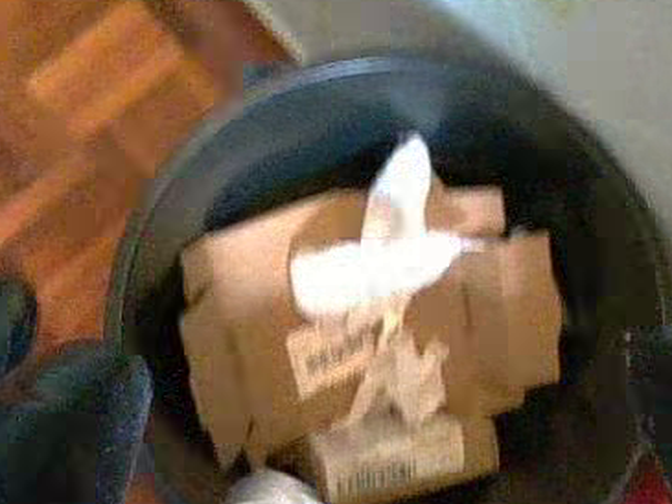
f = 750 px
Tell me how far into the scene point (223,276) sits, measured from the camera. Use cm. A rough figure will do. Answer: It's 47 centimetres away.
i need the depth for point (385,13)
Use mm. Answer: It's about 476 millimetres away.
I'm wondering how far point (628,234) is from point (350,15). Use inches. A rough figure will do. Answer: Around 10 inches, point to point.
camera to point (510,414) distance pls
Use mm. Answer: Its depth is about 509 millimetres.
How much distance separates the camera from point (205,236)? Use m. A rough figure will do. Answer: Looks like 0.47 metres.
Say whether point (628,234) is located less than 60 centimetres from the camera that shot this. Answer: Yes
